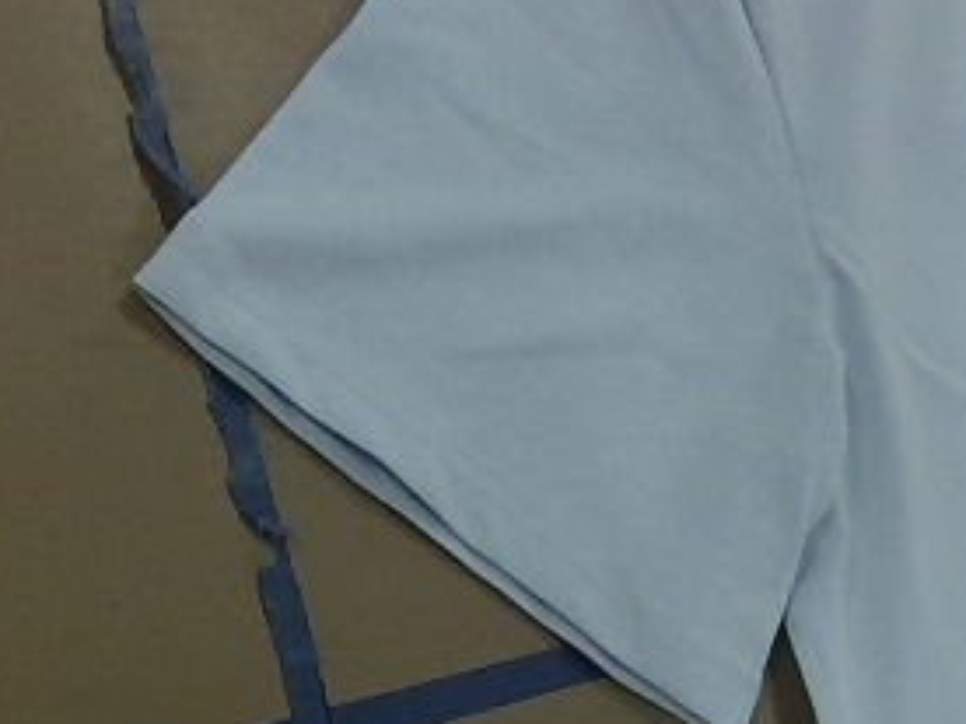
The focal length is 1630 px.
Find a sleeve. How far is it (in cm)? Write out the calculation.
Pixel: (509, 264)
Edges: (362, 8), (842, 394)
Span in the image = sqrt((842 - 362)**2 + (394 - 8)**2) = 616 px
Actual span ~ 16.1 cm
Depth = focal length * actual span / span in the image = 1630 * 16.1 / 616 = 42.6 cm
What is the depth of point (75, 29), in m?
0.365
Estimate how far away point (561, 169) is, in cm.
41.7
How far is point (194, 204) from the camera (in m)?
0.366
